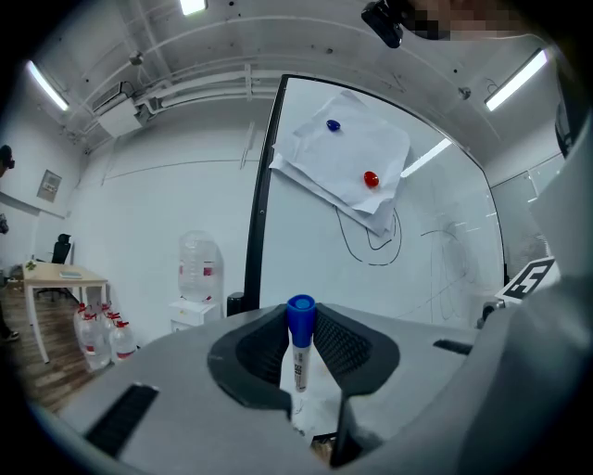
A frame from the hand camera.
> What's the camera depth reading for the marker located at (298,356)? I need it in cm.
Roughly 10.3 centimeters.
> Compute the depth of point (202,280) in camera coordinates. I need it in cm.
Approximately 84.1 centimeters.
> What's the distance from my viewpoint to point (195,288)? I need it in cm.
It's about 81.3 centimeters away.
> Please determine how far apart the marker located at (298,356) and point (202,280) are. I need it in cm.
Best guess: 101.2 centimeters.
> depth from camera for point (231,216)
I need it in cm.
About 113.4 centimeters from the camera.
